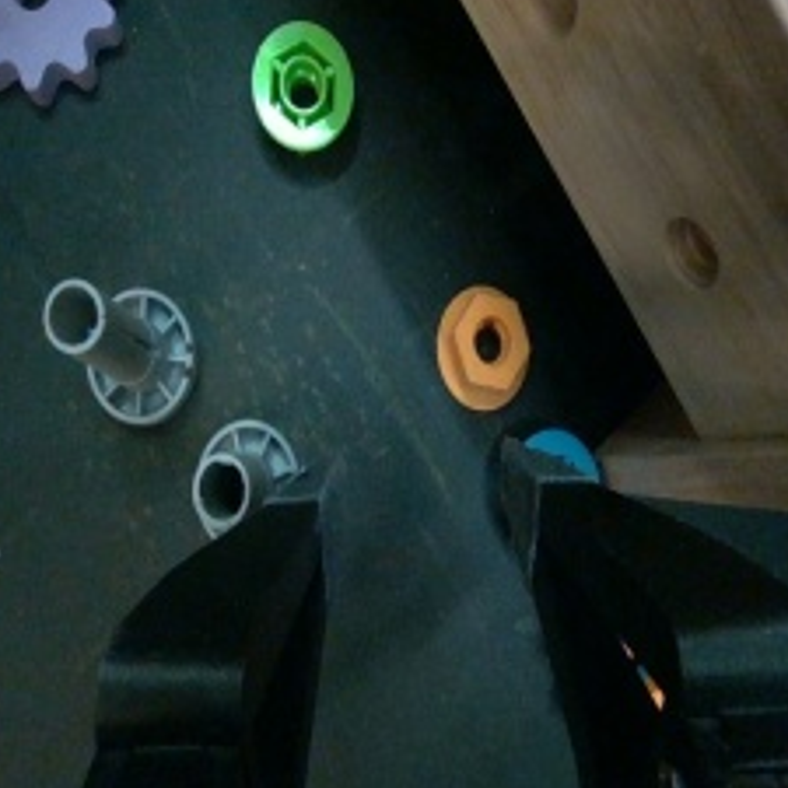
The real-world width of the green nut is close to 33 mm.
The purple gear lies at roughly 179 mm from the camera.
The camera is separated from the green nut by 191 mm.
